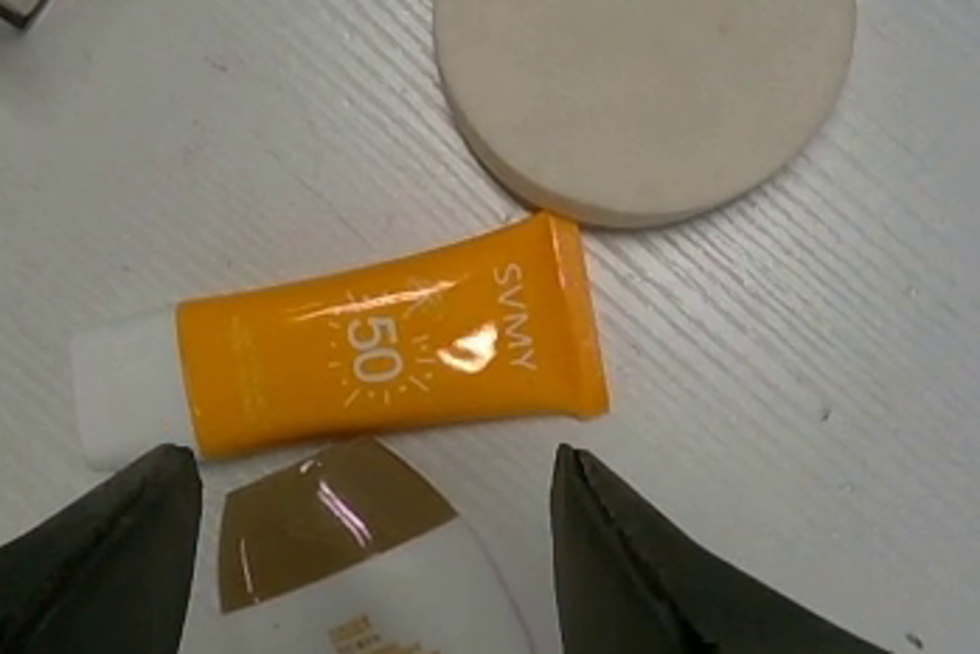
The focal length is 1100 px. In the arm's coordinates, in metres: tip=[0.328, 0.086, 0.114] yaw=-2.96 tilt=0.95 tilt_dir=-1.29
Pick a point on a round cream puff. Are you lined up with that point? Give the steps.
Round cream puff: pixel (644, 15)
Where the gripper would land if lowered straight down: (449, 452)
Gap right in the image ≈ 0.042 m
Gap up in the image ≈ 0.093 m
Image right, in the arm's axes = (cos(yaw), sin(yaw)) = (cos(-2.96), sin(-2.96)) = (-0.984, -0.181)
Image up, in the arm's axes = (-sin(yaw), cos(yaw)) = (0.181, -0.984)
Move = gap right × image right + gap up × image up = 0.042 × (-0.984, -0.181) + 0.093 × (0.181, -0.984) = (-0.024, -0.099) m
New position = tip + move = (0.328, 0.086) + (-0.024, -0.099) = (0.304, -0.013) m
Distance to move = √((-0.024)² + (-0.099)²) = 0.102 m
Lined up (within 0.02 m)? 0.102 ≥ 0.02, so no
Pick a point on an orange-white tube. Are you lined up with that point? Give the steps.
Orange-white tube: pixel (363, 352)
Where the gripper would land if lowered straight down: (449, 452)
Gap right in the image ≈ -0.017 m
Gap up in the image ≈ 0.022 m
Image right, in the arm's axes = (cos(yaw), sin(yaw)) = (cos(-2.96), sin(-2.96)) = (-0.984, -0.181)
Image up, in the arm's axes = (-sin(yaw), cos(yaw)) = (0.181, -0.984)
Move = gap right × image right + gap up × image up = -0.017 × (-0.984, -0.181) + 0.022 × (0.181, -0.984) = (0.021, -0.019) m
New position = tip + move = (0.328, 0.086) + (0.021, -0.019) = (0.349, 0.067) m
Distance to move = √(0.021² + (-0.019)²) = 0.028 m
Lined up (within 0.02 m)? 0.028 ≥ 0.02, so no
